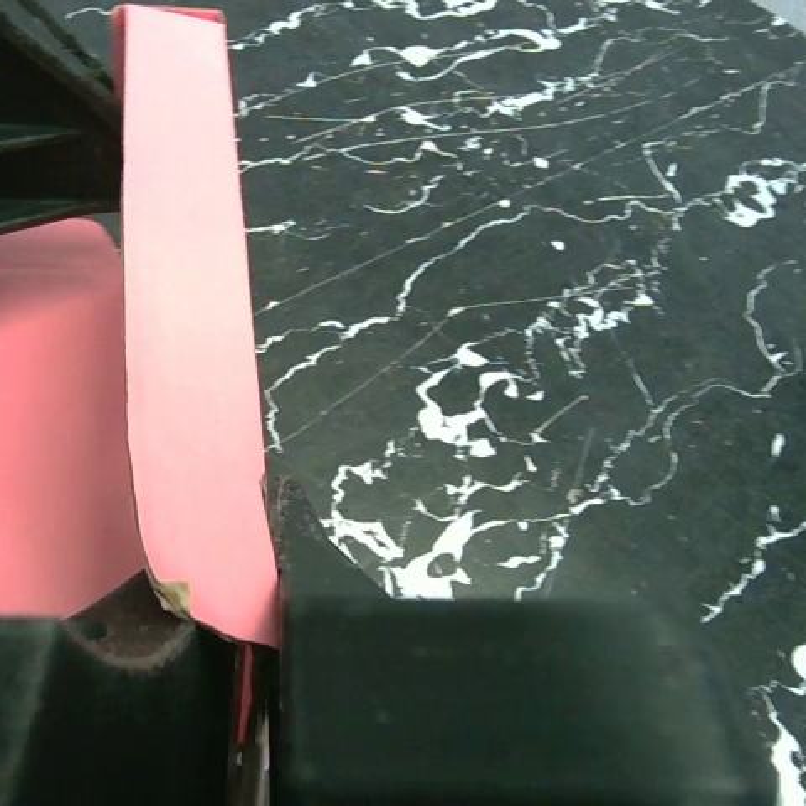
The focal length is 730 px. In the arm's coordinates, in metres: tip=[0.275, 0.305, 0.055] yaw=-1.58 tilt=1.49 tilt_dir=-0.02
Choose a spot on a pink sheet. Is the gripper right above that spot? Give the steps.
Pink sheet: pixel (193, 387)
Spot straight below the gripper: (237, 574)
Offset right in the image: about -0.016 m
Offset up in the image: about -0.007 m (measured in the arm's xy plane; from this camera angle, the point appears above the landing spot)
Image right, in the arm's axes = (cos(yaw), sin(yaw)) = (cos(-1.58), sin(-1.58)) = (-0.009, -1.000)
Image up, in the arm's axes = (-sin(yaw), cos(yaw)) = (1.000, -0.009)
Move = offset right * image right + offset up * image up = -0.016 * (-0.009, -1.000) + (-0.007) * (1.000, -0.009) = (-0.007, 0.016) m
Target = tip + move = (0.275, 0.305) + (-0.007, 0.016) = (0.268, 0.321) m
Length of the move = sqrt((-0.007)^2 + 0.016^2) = 0.017 m
Lined up (within 0.02 m)? 0.017 < 0.02, so yes
